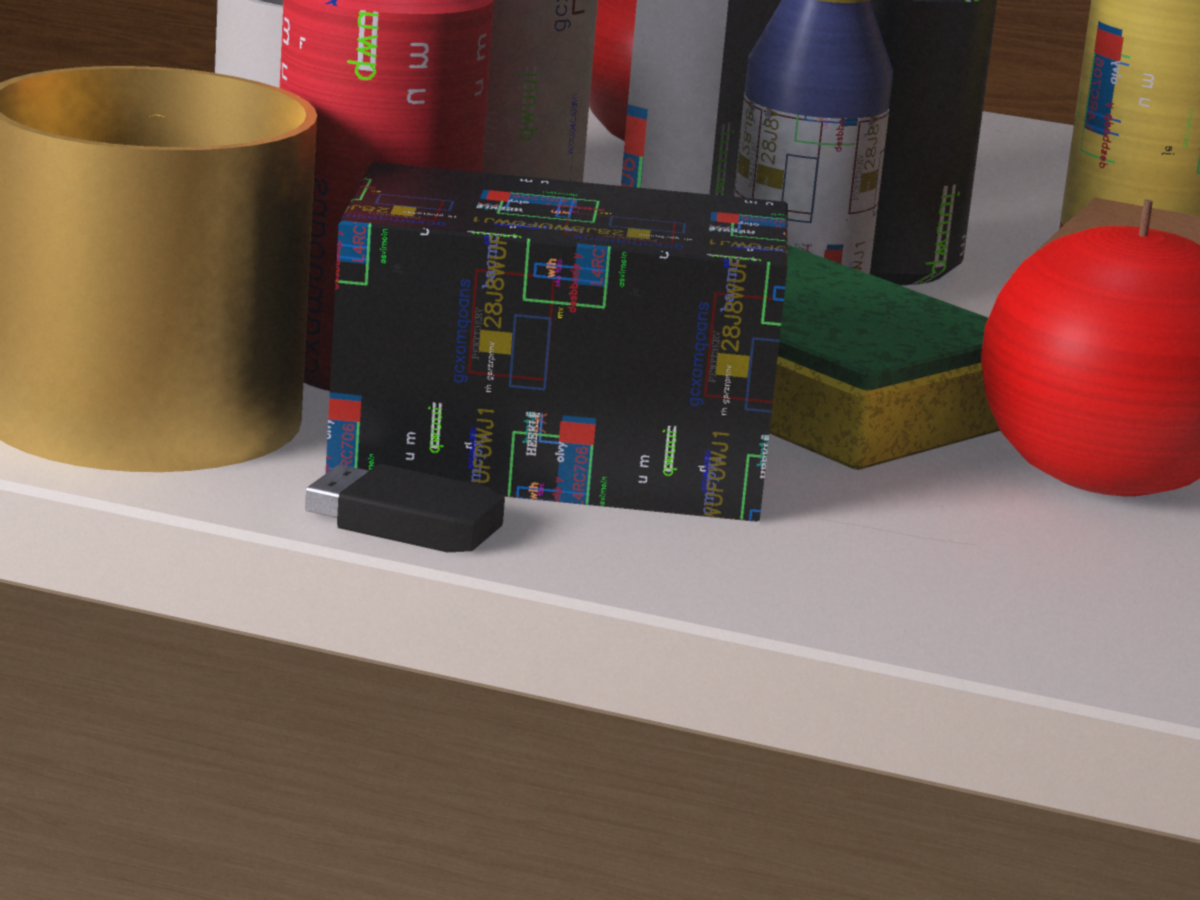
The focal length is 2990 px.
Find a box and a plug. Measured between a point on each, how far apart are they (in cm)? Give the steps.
Box: at (559, 338), depth ≈ 80.5 cm
Plug: at (408, 506), depth ≈ 78.2 cm
Offset across the image ≈ 6.0 cm
Depth offset = 80.5 - 78.2 = 2.3 cm
Straight-line distance = √(offset across the image² + depth offset²) = √(6.0² + 2.3²) = 6.4 cm
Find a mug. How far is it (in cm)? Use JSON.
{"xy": [153, 266], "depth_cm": 79.8}
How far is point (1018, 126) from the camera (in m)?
1.28
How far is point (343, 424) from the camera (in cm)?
81.8
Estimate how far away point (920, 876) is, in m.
2.56
